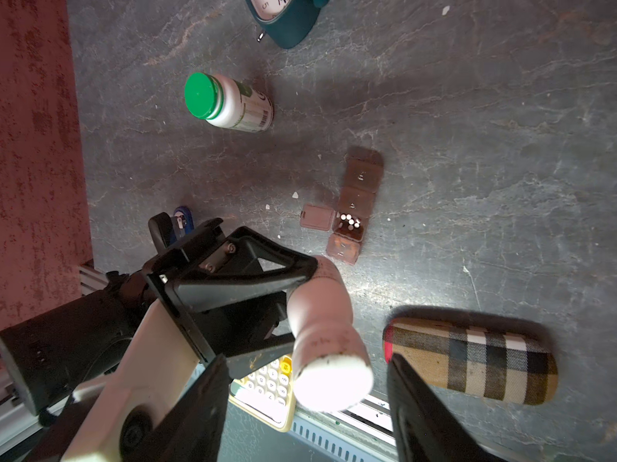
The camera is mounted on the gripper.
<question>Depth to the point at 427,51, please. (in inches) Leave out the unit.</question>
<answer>10.4</answer>
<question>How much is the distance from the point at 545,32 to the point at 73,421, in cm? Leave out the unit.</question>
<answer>41.2</answer>
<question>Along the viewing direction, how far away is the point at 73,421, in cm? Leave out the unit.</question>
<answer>11.9</answer>
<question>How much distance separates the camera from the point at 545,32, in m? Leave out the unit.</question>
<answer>0.226</answer>
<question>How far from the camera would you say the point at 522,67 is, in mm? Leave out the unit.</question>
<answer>237</answer>
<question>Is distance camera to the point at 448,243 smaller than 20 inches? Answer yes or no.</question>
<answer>yes</answer>
